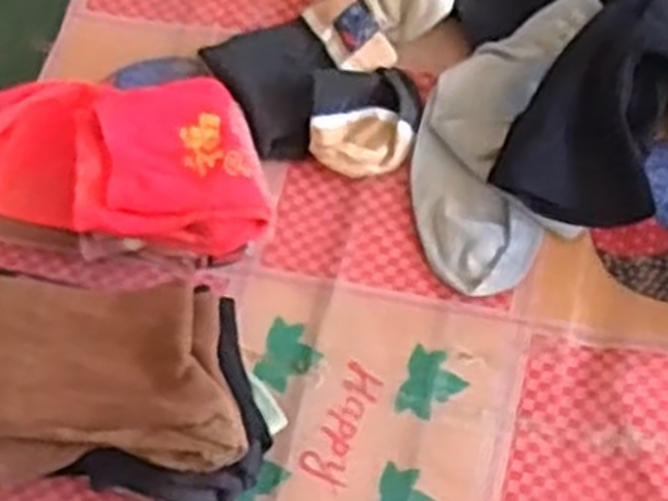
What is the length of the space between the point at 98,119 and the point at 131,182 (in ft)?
0.152

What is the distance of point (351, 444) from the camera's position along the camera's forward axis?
56.6cm

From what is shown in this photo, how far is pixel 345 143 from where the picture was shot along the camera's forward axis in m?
0.633

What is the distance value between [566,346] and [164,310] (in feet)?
0.717

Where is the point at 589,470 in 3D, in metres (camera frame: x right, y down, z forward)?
(0.134, 0.116, 0.551)

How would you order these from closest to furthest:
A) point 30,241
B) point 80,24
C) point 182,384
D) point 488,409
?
1. point 182,384
2. point 488,409
3. point 30,241
4. point 80,24

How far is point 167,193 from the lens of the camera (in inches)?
23.09

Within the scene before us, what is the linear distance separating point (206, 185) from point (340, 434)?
153 millimetres

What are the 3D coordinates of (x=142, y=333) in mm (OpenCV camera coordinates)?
(-95, 41, 528)

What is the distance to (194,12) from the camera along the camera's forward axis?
0.707 m

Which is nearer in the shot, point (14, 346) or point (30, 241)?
point (14, 346)

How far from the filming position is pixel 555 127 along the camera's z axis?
59.7 centimetres

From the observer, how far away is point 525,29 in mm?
650

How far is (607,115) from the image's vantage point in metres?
0.590

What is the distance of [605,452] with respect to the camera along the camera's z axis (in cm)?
55.2

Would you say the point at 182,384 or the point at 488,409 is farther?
the point at 488,409

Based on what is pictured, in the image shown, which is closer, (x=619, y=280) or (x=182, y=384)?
(x=182, y=384)

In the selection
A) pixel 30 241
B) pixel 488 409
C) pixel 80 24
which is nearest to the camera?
pixel 488 409

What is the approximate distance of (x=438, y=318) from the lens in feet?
1.945

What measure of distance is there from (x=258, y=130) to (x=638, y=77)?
0.223 metres

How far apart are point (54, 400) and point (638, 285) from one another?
323 millimetres

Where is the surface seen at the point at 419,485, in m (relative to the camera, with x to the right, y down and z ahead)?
(0.045, 0.123, 0.553)

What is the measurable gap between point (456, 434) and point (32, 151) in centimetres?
29.1
